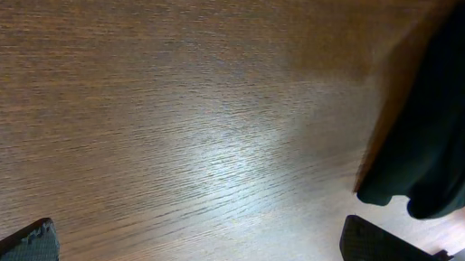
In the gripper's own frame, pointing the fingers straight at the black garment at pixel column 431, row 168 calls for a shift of 222 millimetres right and 85 millimetres down.
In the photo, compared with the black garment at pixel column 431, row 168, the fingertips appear lower.
